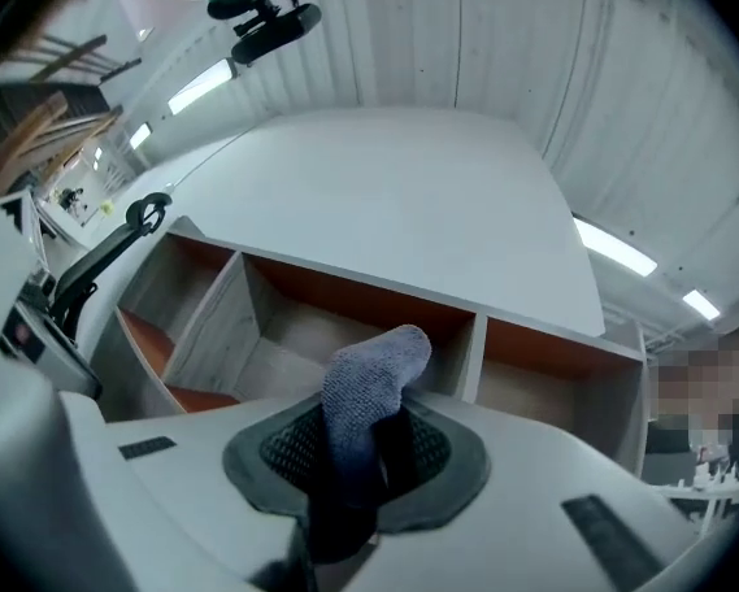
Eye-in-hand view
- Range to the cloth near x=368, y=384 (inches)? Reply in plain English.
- Seen from the camera, the cloth near x=368, y=384 lies at a depth of 3.0 inches.
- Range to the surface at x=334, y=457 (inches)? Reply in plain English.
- Seen from the camera, the surface at x=334, y=457 lies at a depth of 3.0 inches.
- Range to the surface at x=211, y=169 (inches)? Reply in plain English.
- Seen from the camera, the surface at x=211, y=169 lies at a depth of 31.4 inches.
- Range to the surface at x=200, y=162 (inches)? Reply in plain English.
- Seen from the camera, the surface at x=200, y=162 lies at a depth of 36.8 inches.
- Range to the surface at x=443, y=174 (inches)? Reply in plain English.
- Seen from the camera, the surface at x=443, y=174 lies at a depth of 19.6 inches.
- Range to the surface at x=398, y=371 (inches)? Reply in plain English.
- Seen from the camera, the surface at x=398, y=371 lies at a depth of 3.2 inches.
